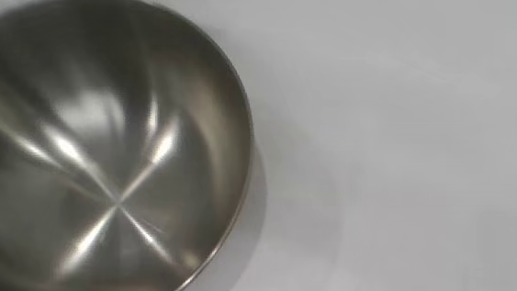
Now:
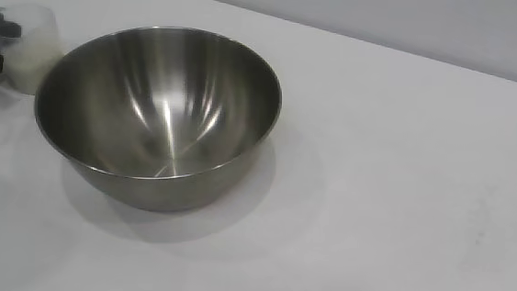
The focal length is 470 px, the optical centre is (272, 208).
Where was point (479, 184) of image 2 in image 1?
out of view
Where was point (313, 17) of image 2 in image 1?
out of view
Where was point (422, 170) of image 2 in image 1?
[478, 194]
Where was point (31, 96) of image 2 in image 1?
out of view
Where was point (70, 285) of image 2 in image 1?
out of view
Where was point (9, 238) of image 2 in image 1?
out of view
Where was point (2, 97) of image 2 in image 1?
out of view
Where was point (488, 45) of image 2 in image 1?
out of view
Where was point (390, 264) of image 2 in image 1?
out of view
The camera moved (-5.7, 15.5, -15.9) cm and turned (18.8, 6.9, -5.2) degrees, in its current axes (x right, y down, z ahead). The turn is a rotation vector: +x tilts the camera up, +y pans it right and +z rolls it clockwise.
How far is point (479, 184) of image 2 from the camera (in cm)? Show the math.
Match in image 1: out of view, so can't triangulate
Depth ≈ 49.2 cm
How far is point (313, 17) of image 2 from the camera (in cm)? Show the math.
Match in image 1: out of view, so can't triangulate
Depth ≈ 71.4 cm
